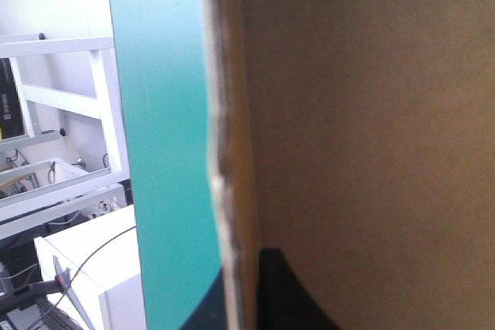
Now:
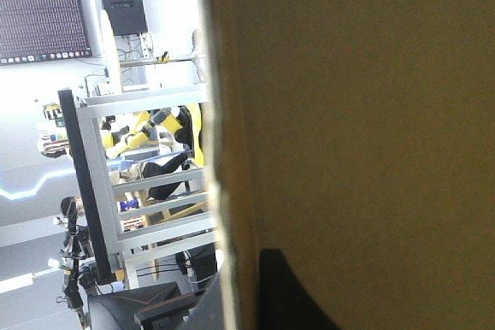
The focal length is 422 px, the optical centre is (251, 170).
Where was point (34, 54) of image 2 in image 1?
out of view
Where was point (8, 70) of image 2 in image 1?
out of view
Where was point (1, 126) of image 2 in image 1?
out of view
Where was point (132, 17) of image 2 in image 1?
out of view
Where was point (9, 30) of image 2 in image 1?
out of view
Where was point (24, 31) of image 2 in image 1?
out of view
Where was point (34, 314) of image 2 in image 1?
out of view
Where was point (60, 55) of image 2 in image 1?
out of view
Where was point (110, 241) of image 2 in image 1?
out of view
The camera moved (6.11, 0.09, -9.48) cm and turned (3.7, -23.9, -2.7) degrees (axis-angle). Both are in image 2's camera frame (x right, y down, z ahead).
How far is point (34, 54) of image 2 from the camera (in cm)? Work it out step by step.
In image 1: out of view, so can't triangulate
Estimated depth ≈ 370.1 cm
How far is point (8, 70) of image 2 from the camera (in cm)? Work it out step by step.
In image 1: out of view, so can't triangulate
Estimated depth ≈ 364.2 cm
